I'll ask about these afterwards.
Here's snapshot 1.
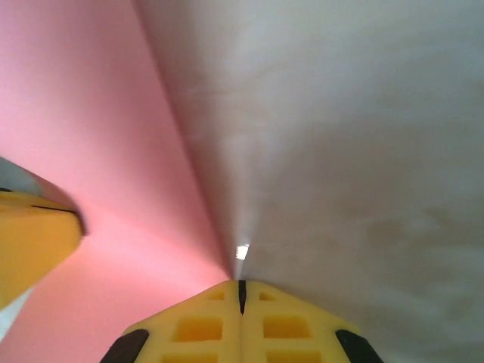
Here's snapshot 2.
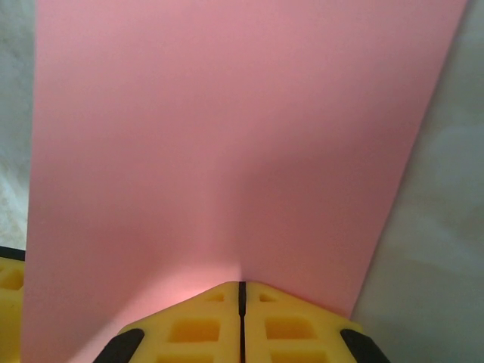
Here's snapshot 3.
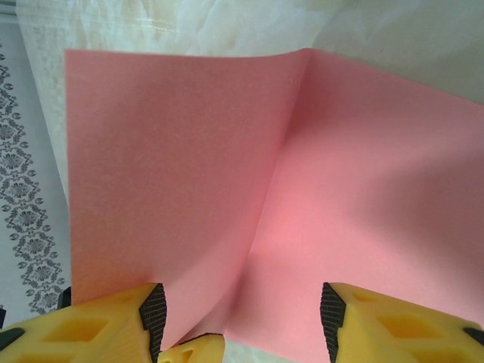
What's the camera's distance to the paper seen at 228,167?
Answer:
~10.5 cm
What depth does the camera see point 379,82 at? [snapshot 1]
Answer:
~6.2 cm
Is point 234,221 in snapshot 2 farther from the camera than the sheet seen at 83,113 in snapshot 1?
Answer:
No
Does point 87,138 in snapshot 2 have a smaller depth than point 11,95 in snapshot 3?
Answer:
Yes
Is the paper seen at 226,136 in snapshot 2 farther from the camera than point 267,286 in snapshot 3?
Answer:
No
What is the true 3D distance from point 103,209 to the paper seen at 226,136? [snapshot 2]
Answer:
~5.0 cm
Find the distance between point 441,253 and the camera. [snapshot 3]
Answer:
~9.6 cm
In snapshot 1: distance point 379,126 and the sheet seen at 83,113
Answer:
~9.9 cm
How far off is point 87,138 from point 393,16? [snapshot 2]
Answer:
~8.5 cm
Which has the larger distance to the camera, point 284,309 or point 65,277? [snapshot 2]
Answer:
Point 65,277
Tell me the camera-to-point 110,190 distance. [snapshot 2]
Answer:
~9.4 cm
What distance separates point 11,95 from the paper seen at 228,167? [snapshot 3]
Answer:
~69.6 cm
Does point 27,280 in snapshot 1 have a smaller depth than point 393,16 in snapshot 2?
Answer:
No
